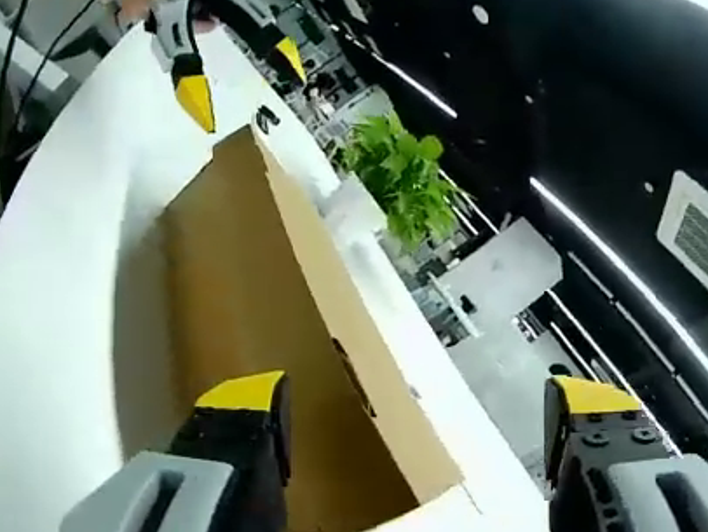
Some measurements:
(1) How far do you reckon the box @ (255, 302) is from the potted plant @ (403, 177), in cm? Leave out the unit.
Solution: 66.9
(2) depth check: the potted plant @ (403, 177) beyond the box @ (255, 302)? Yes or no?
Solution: Yes
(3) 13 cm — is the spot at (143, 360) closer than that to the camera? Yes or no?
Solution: No
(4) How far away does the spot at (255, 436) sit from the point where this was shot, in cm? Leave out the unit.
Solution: 7.9
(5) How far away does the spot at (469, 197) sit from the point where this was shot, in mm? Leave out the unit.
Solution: 4974
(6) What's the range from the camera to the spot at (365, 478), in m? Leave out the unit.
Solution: 0.128
